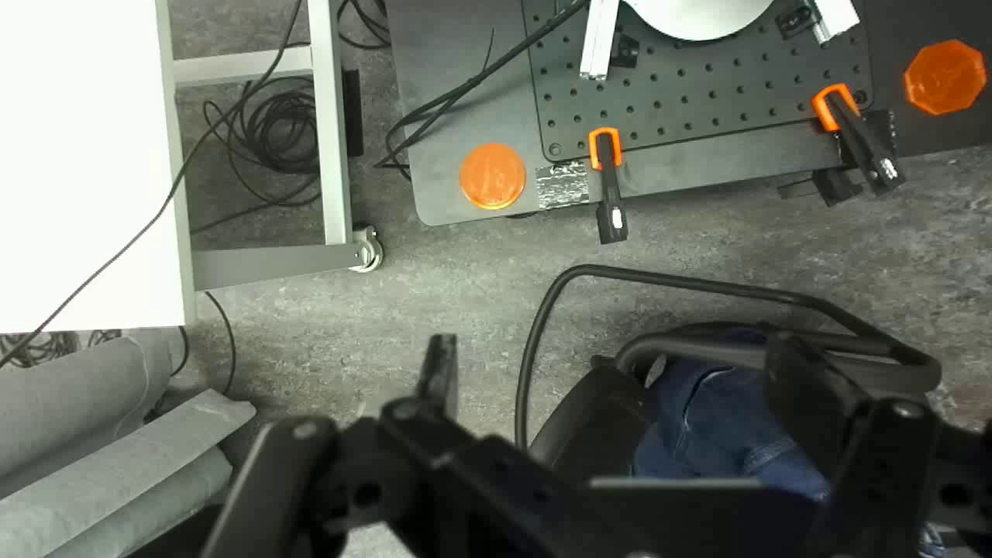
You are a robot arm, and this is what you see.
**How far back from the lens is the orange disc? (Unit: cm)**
around 60.9 cm

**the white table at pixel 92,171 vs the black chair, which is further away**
the white table

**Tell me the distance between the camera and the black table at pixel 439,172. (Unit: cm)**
around 62.8 cm

